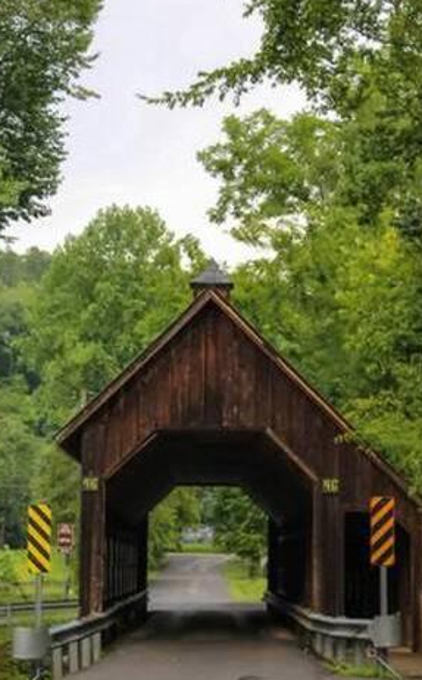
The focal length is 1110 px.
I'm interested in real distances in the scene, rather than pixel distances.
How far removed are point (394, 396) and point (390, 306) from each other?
157cm

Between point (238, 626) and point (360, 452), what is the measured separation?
880 cm

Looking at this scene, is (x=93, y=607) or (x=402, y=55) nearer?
(x=402, y=55)

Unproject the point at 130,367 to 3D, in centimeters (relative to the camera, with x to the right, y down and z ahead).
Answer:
(-154, 52, 2126)

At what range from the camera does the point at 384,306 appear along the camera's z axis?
14.8 meters

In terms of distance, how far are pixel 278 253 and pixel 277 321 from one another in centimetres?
223

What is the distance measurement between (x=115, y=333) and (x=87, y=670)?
4105 centimetres

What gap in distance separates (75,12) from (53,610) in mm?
17442

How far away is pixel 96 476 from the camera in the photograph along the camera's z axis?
69.1 feet

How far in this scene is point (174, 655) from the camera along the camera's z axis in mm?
19813

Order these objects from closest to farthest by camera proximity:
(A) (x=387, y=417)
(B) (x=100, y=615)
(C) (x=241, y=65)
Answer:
(C) (x=241, y=65), (A) (x=387, y=417), (B) (x=100, y=615)

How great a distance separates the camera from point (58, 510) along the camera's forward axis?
48.3 m

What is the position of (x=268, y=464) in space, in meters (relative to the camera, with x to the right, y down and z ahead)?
(1.29, 2.80, 24.99)

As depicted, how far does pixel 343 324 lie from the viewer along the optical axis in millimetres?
31962

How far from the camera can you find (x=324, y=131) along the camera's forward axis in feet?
121

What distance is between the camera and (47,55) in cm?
2298

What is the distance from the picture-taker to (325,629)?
63.6ft

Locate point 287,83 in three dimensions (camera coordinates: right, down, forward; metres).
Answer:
(0.76, -2.54, 11.13)

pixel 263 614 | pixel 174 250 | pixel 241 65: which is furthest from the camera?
pixel 174 250

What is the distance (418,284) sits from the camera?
1296cm

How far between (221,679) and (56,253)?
46.4 metres

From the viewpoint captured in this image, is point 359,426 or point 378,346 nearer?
point 378,346

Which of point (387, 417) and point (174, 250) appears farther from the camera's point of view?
point (174, 250)
